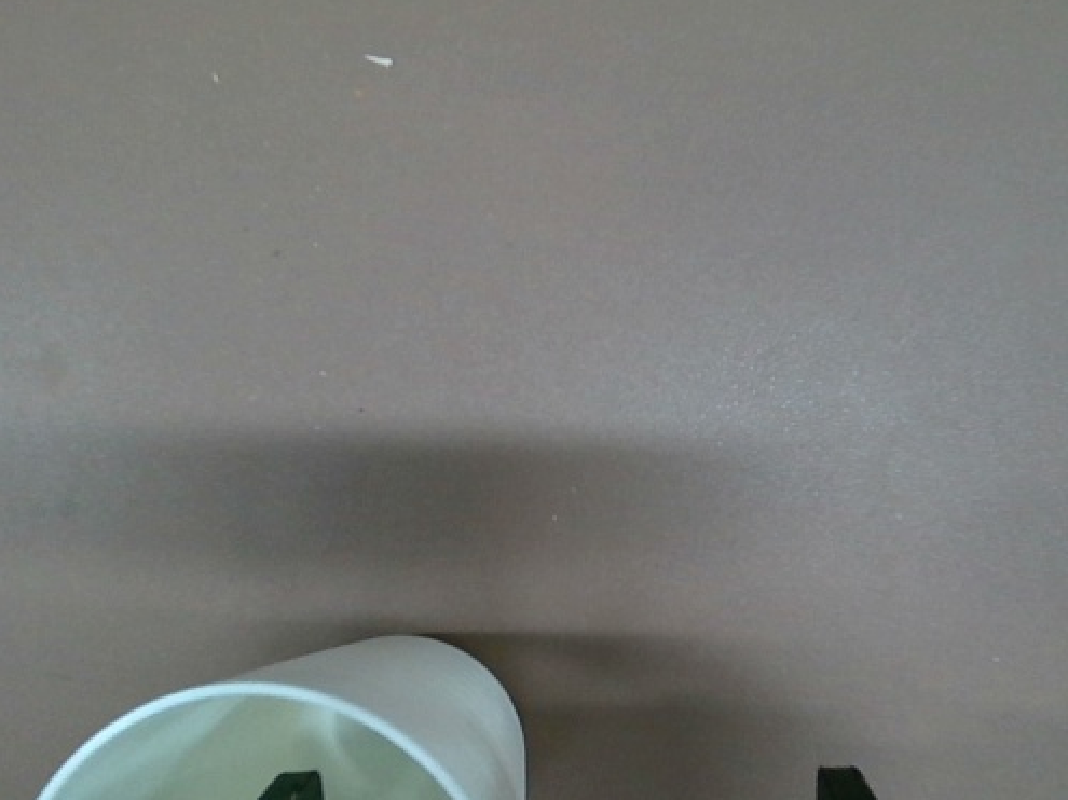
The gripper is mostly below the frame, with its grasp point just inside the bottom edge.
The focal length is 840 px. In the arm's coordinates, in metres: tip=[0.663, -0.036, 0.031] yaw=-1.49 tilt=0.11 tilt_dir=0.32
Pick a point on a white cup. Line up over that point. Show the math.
White cup: at (411, 732)
Going straight down, the gripper lands at: (581, 724)
Gap right in the image ≈ -0.019 m
Gap up in the image ≈ 0.023 m
Image right, in the arm's axes = (cos(yaw), sin(yaw)) = (cos(-1.49), sin(-1.49)) = (0.081, -0.997)
Image up, in the arm's axes = (-sin(yaw), cos(yaw)) = (0.997, 0.081)
Move = gap right * image right + gap up * image up = -0.019 * (0.081, -0.997) + 0.023 * (0.997, 0.081) = (0.021, 0.021) m
Goal = tip + move = (0.663, -0.036) + (0.021, 0.021) = (0.684, -0.015) m
Distance to move = sqrt(0.021^2 + 0.021^2) = 0.030 m
Lined up already (within 0.02 m)? 0.030 >= 0.02, so no
